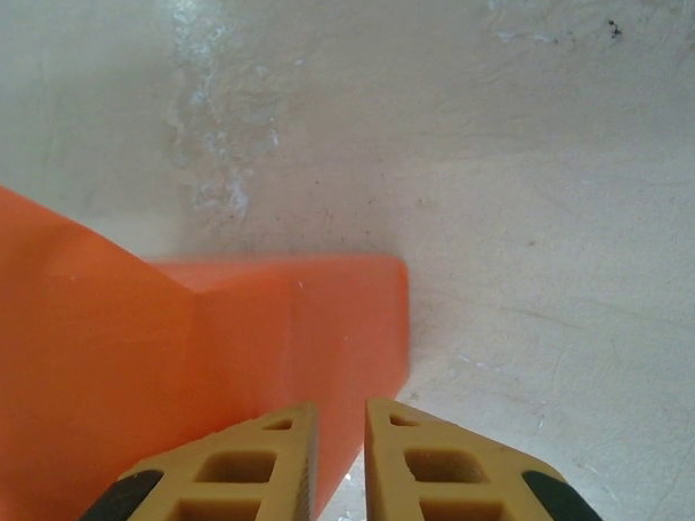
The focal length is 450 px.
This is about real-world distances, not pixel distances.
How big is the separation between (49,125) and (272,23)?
0.630ft

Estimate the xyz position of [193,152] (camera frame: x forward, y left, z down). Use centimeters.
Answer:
(28.9, 10.0, -7.0)

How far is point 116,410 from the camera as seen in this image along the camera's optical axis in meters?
0.073

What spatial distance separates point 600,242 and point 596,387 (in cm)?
7.0

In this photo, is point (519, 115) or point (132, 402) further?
point (519, 115)

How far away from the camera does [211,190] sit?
285mm

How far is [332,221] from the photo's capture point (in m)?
0.259

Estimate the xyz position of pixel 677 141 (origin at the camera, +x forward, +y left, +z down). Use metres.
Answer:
(0.206, -0.150, -0.054)

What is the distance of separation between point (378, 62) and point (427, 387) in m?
0.181

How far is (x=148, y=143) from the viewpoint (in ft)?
0.985

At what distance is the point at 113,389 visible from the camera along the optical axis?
7.3 cm

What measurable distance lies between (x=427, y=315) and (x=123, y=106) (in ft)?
0.817

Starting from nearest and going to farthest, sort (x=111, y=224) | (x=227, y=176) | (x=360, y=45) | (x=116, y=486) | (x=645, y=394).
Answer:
1. (x=116, y=486)
2. (x=645, y=394)
3. (x=360, y=45)
4. (x=227, y=176)
5. (x=111, y=224)

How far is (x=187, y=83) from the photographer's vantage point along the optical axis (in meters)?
0.290

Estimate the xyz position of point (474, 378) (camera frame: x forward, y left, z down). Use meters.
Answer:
(0.236, -0.066, 0.062)

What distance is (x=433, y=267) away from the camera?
242mm

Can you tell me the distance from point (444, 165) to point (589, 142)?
6.9cm

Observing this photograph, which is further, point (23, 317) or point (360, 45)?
point (360, 45)

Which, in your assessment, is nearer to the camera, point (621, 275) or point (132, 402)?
point (132, 402)

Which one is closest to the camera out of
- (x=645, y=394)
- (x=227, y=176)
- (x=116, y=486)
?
(x=116, y=486)

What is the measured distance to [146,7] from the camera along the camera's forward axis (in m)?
0.300

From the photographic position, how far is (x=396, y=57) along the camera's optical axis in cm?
24.6
